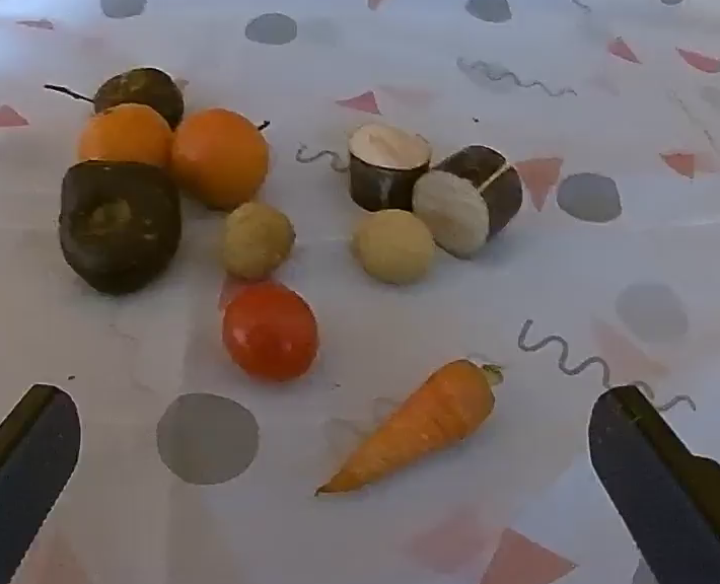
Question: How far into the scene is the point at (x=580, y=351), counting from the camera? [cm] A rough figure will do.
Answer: It's roughly 21 centimeters from the lens.

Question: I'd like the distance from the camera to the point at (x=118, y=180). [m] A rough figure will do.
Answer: Depth: 0.21 meters.

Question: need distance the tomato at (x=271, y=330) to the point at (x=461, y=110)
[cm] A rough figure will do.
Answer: They're about 17 centimeters apart.

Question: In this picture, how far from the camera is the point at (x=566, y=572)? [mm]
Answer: The point at (x=566, y=572) sits about 158 millimeters away.

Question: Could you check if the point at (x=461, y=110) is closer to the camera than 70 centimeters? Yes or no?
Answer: yes

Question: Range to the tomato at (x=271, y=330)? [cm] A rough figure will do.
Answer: The camera is 19 centimeters from the tomato at (x=271, y=330).

